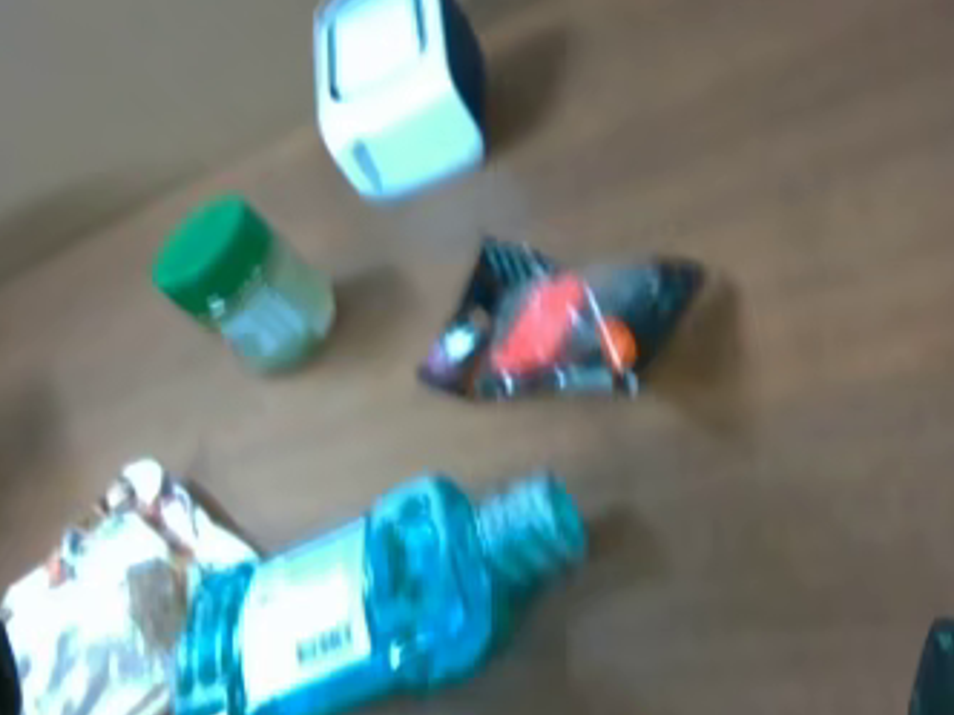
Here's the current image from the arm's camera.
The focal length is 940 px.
(1) If this photo were flipped left to right, which half would the jar appear in, right or left?
Solution: right
(2) Which gripper side, right or left, should face the jar for a sideways push, as the camera sees it?
Solution: left
